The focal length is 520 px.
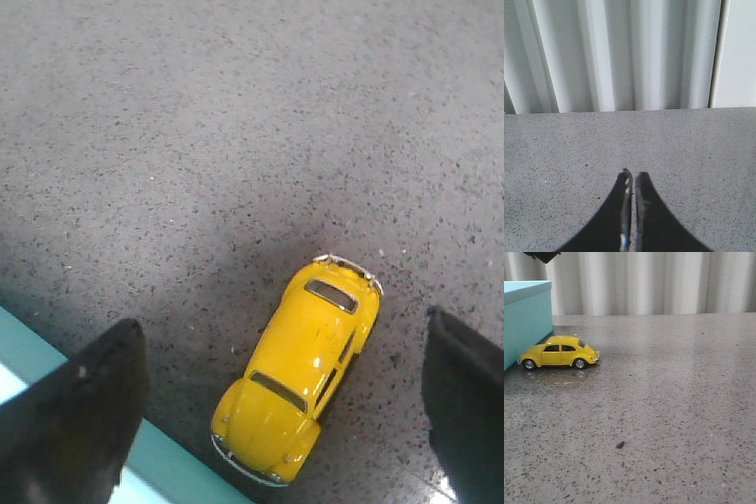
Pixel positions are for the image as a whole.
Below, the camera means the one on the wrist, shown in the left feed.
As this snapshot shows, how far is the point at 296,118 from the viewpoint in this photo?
308 mm

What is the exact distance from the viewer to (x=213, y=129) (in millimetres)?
315

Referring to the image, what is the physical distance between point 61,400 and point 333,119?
257 mm

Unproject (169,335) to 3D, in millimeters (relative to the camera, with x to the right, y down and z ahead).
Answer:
(-44, 44, 282)

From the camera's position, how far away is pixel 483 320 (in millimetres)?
259

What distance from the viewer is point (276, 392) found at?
23.3cm

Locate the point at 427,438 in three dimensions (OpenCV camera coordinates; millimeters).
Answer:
(83, 88, 247)

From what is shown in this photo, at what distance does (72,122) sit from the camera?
0.332 m

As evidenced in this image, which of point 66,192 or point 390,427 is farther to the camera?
point 66,192

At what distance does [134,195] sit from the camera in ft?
1.017

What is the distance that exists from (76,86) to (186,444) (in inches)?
9.08

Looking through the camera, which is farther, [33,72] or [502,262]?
[33,72]

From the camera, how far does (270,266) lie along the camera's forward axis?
0.285 m

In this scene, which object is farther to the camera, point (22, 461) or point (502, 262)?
point (502, 262)

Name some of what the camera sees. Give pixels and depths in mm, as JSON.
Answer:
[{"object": "beetle", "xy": [301, 367], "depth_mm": 229}]

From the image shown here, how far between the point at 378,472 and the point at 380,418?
0.077 ft

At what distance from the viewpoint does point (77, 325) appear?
292 mm

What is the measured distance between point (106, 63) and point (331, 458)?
27.4 centimetres
